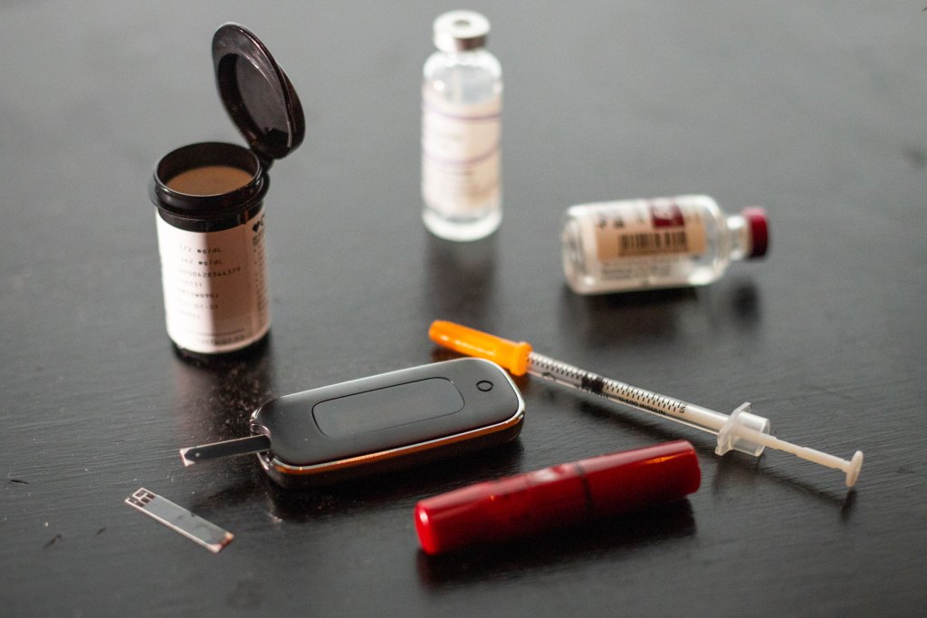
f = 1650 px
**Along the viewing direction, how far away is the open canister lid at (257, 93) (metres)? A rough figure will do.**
The camera is 0.49m from the open canister lid at (257, 93).

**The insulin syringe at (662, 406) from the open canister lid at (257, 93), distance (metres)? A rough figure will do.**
It's about 0.15m.

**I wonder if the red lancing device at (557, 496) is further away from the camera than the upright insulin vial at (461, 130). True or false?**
false

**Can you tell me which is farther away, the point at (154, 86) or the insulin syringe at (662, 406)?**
The point at (154, 86), by depth.

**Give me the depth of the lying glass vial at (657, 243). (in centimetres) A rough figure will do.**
The depth is 52cm.

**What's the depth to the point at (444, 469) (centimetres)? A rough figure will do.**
Approximately 46cm.

